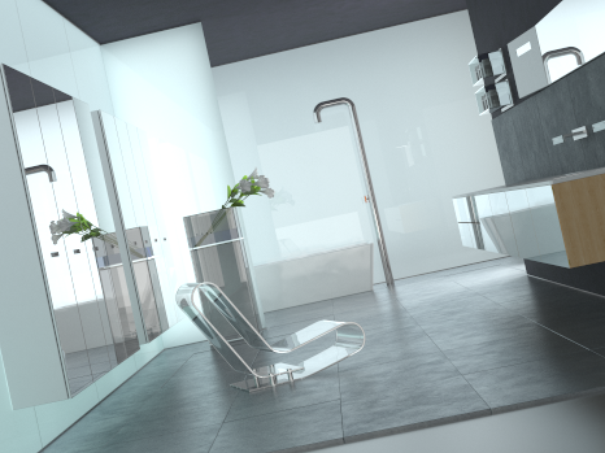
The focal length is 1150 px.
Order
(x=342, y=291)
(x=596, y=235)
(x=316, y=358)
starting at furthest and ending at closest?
(x=342, y=291)
(x=316, y=358)
(x=596, y=235)

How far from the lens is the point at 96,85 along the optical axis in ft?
42.6

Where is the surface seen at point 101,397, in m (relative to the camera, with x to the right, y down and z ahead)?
(-1.75, 1.49, 9.96)

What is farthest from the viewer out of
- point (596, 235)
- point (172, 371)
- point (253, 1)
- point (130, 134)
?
point (253, 1)

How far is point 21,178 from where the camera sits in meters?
7.32

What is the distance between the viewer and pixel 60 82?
11.0 m

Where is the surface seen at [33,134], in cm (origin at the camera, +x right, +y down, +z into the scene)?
(-184, -63, 776)

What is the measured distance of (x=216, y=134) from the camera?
1378cm

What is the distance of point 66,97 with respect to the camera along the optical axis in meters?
9.15

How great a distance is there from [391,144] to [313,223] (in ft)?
5.52

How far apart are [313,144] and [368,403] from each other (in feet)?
35.4

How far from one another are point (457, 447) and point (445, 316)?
5640 millimetres

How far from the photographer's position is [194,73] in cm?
1378

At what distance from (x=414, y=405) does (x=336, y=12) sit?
9511 mm

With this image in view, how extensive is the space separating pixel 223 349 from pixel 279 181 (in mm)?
8936

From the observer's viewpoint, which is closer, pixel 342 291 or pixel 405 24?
pixel 342 291

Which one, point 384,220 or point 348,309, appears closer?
point 348,309

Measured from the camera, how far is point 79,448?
756 cm

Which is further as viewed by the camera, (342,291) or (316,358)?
(342,291)

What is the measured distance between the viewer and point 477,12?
43.0ft

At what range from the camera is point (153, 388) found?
33.0 feet

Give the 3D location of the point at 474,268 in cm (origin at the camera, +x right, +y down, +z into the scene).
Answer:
(243, 59, 1664)

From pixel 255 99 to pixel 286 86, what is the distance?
0.52 meters
